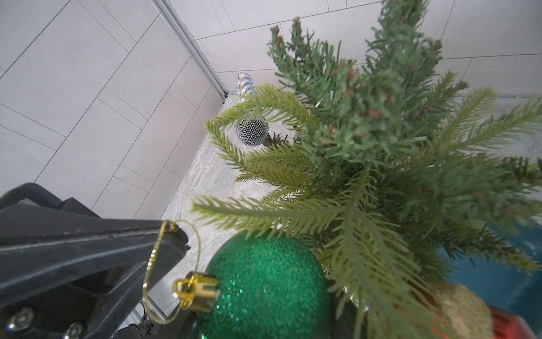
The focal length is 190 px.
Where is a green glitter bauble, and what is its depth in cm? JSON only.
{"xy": [273, 301], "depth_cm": 6.6}
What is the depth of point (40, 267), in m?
0.07
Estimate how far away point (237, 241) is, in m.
0.08
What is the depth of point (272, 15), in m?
0.46
